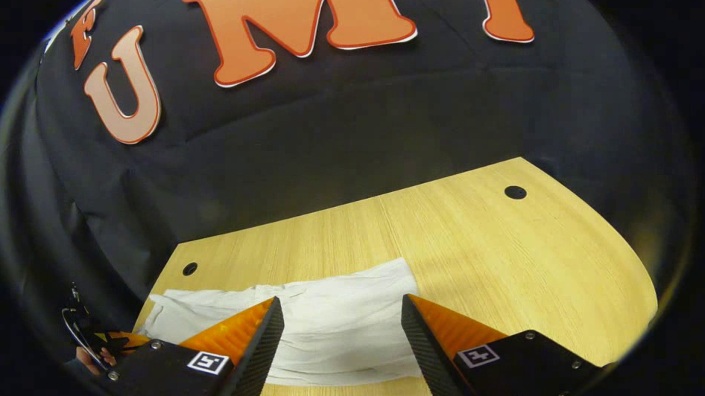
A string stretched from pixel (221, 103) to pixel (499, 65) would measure 0.555 metres.
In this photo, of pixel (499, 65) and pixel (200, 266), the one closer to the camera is pixel (499, 65).
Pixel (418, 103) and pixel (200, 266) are 0.671 metres apart.
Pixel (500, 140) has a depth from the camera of 0.486 metres.
